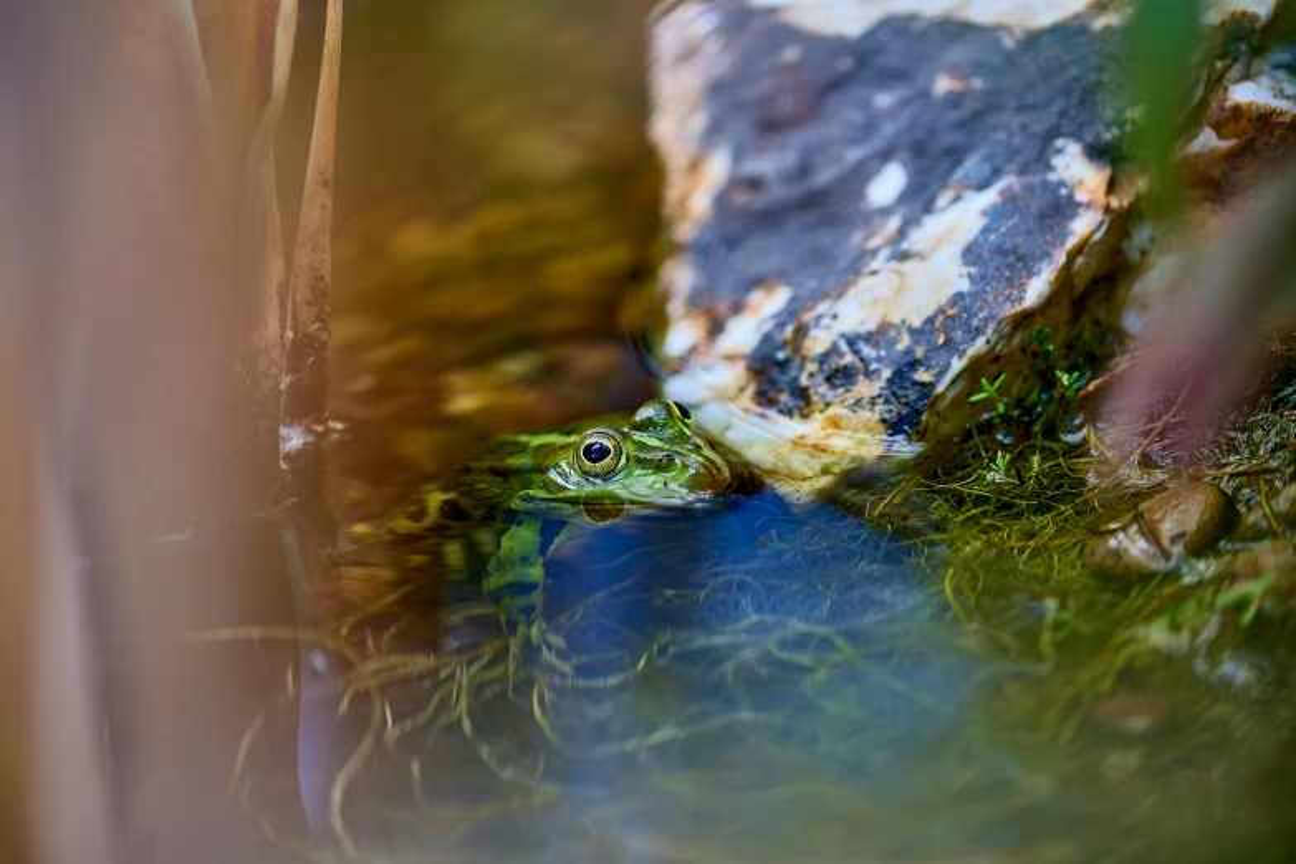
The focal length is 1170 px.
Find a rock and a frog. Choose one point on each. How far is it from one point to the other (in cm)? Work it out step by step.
Rock: at (1162, 532), depth ≈ 16.4 cm
Frog: at (563, 502), depth ≈ 20.6 cm
Gap across the image ≈ 8.7 cm
Depth gap = 20.6 − 16.4 = 4.2 cm
Distance = √(gap across the image² + depth gap²) = √(8.7² + 4.2²) = 9.7 cm
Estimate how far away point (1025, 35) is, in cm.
22.1
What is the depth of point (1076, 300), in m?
0.20
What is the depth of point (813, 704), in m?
0.16
